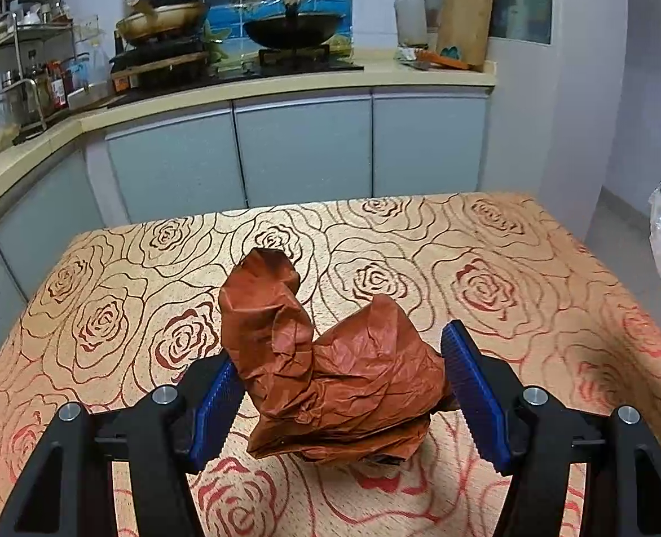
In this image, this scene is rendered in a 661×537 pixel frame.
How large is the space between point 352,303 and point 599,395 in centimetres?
21.4

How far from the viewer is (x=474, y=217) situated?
38.7 cm

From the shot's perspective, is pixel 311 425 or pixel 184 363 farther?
pixel 184 363

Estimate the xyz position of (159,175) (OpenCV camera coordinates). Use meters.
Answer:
(-0.462, -0.240, 0.828)

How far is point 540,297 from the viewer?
0.892ft

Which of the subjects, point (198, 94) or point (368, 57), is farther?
point (368, 57)

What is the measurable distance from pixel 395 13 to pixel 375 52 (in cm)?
20.0

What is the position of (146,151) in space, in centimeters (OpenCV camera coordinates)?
(-48.4, -29.6, 78.1)

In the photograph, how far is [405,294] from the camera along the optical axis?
292 mm

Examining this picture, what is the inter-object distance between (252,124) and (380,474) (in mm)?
829

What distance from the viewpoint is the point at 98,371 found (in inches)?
9.09

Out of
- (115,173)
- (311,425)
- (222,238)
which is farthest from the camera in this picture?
(115,173)

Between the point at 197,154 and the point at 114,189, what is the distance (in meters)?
0.270

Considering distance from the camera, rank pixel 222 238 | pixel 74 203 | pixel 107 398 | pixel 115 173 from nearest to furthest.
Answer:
pixel 107 398 → pixel 222 238 → pixel 74 203 → pixel 115 173

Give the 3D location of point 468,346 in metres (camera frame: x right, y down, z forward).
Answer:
(0.040, 0.023, 0.095)

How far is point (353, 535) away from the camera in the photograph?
145mm

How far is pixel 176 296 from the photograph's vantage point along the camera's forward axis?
302 millimetres

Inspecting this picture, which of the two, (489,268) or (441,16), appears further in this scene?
(441,16)

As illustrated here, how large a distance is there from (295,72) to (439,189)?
56.5cm

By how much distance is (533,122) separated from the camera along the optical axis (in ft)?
2.434

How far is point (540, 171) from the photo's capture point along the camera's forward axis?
77.2cm

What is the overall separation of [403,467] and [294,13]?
0.954m

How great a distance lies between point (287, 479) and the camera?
0.173 meters
